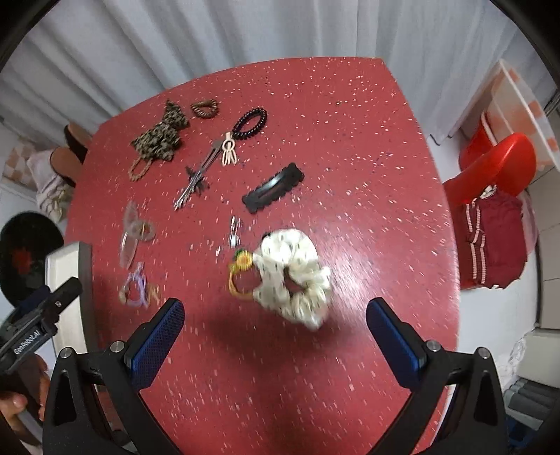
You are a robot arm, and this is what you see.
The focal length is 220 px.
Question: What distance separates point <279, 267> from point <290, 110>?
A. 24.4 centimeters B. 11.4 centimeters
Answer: A. 24.4 centimeters

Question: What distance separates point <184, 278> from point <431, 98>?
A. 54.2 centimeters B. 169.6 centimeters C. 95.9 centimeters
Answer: C. 95.9 centimeters

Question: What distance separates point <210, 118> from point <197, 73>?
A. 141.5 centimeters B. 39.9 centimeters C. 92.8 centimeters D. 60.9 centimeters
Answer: B. 39.9 centimeters

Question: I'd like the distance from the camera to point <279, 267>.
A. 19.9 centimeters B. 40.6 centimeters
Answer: A. 19.9 centimeters

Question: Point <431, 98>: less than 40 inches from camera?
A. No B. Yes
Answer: B. Yes

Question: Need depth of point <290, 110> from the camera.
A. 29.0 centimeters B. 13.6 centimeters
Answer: A. 29.0 centimeters

